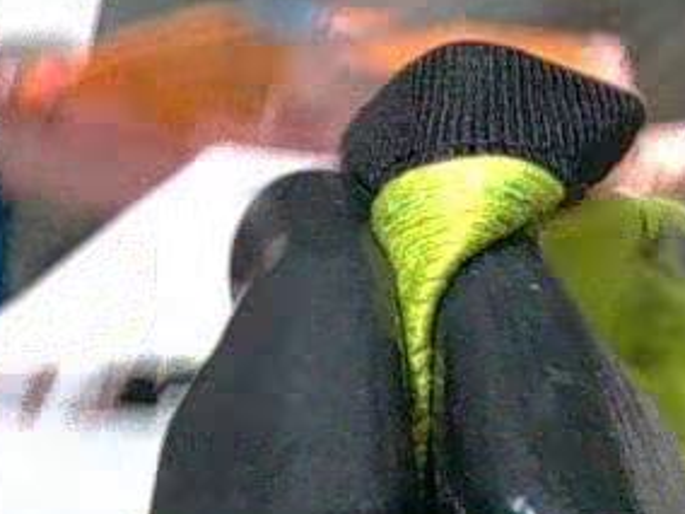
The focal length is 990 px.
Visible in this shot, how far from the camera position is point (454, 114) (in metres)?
0.086

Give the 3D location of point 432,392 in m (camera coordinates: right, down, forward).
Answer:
(0.006, 0.009, 0.069)

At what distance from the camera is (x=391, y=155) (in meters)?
0.085

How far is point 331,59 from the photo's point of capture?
2.111 ft

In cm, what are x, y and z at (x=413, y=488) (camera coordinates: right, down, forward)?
(0.4, 1.4, 6.3)

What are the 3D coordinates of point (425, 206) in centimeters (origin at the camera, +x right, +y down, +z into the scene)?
(0.7, -0.4, 7.9)

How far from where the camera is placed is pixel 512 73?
0.091m

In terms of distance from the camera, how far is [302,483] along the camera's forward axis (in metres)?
0.059

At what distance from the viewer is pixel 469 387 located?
65mm

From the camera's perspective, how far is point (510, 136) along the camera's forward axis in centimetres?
8.4

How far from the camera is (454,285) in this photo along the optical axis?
7.3 cm

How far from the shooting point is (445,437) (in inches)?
2.57

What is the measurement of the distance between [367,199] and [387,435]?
0.083 feet
